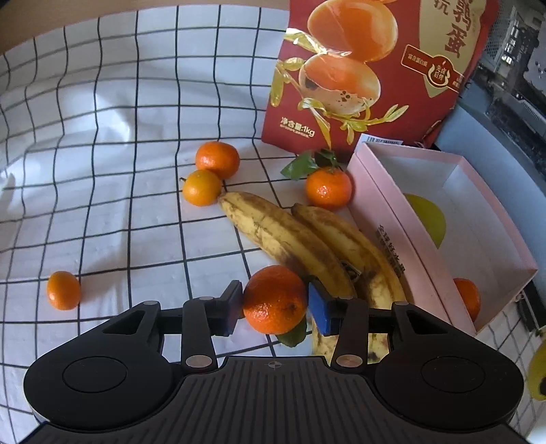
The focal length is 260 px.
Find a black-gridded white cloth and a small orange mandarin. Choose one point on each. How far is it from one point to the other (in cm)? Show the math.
Black-gridded white cloth: pixel (102, 137), depth ≈ 20.4 cm
Small orange mandarin: pixel (275, 300), depth ≈ 13.0 cm
Gap across the image ≈ 21.5 cm
Depth gap = 20.4 - 13.0 = 7.4 cm
Distance = sqrt(gap across the image^2 + depth gap^2) = sqrt(21.5^2 + 7.4^2) = 22.7 cm
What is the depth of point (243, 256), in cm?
20.5
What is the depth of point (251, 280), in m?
0.141
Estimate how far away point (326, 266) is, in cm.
17.3
